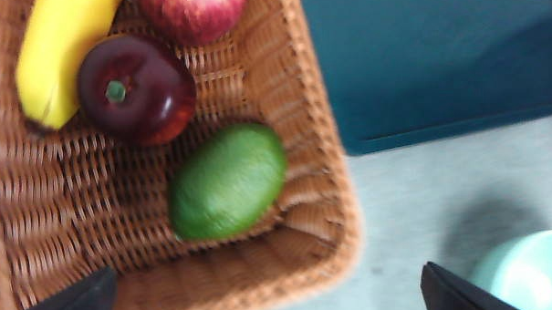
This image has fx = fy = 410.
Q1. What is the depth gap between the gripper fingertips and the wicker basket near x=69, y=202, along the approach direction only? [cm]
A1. That'd be 13.2 cm.

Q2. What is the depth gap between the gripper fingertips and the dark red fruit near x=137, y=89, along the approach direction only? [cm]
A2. That'd be 12.0 cm.

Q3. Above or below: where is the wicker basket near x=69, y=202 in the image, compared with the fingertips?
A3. The wicker basket near x=69, y=202 appears above the fingertips in the image.

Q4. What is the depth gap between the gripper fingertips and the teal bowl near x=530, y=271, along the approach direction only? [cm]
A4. That'd be 18.2 cm.

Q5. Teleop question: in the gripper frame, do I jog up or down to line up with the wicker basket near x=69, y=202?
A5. Move the gripper down.

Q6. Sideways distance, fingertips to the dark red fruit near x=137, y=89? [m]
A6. Around 0.072 m to the left.

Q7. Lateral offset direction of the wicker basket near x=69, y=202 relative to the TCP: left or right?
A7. Easy: left.

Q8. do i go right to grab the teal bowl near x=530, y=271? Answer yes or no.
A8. yes

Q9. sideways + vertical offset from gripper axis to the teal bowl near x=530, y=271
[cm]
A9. The gripper should go 20.8 cm to the right and 11.8 cm down.

